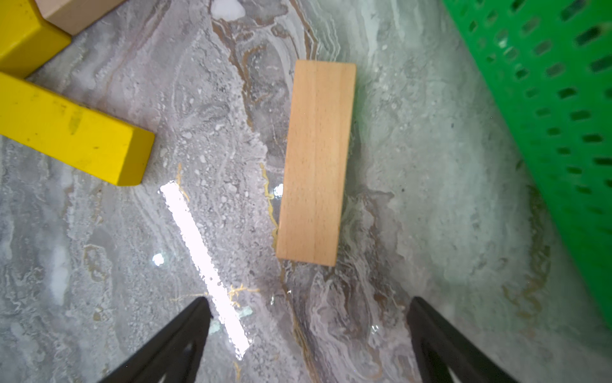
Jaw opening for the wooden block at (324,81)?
My estimate is 2.8 cm.
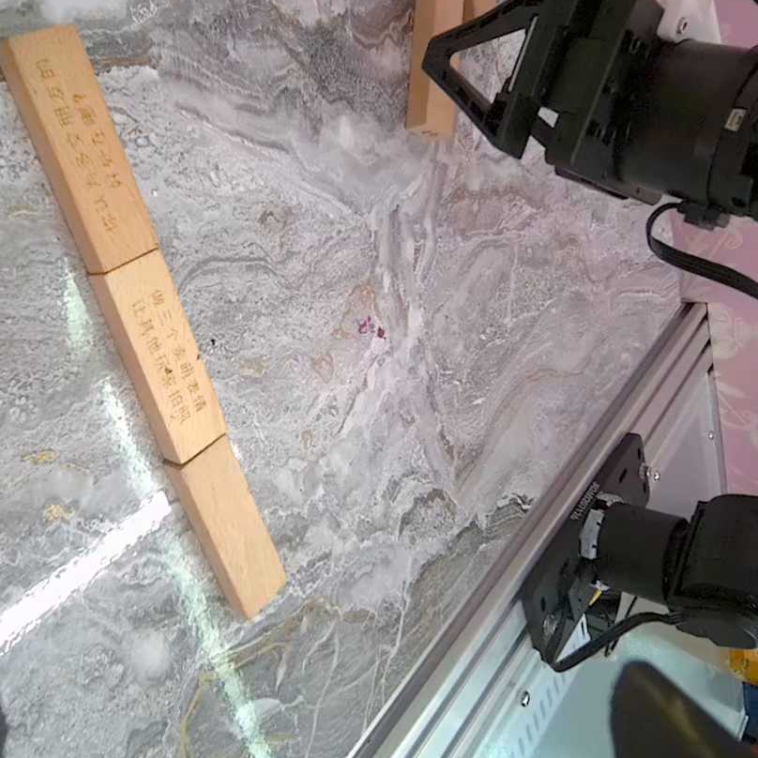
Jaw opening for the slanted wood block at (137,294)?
My estimate is 2.8 cm.
